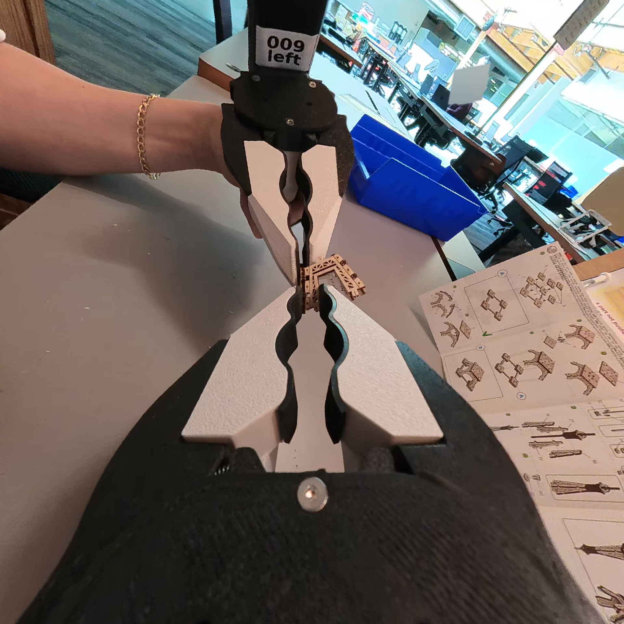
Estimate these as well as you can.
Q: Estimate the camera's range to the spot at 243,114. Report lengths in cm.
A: 17.0
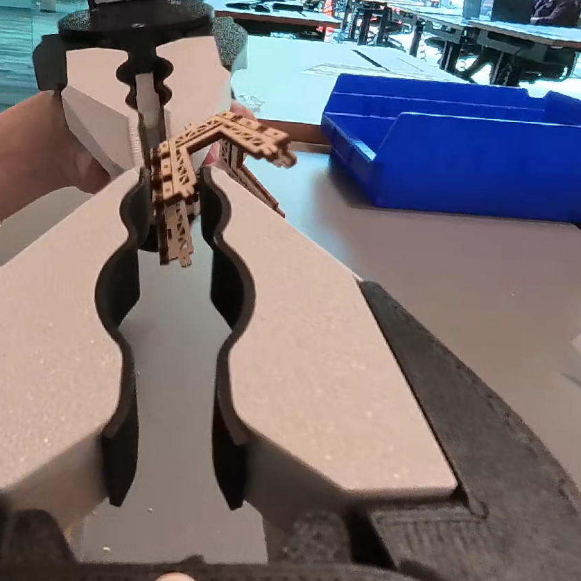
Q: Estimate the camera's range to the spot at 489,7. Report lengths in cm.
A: 466.4
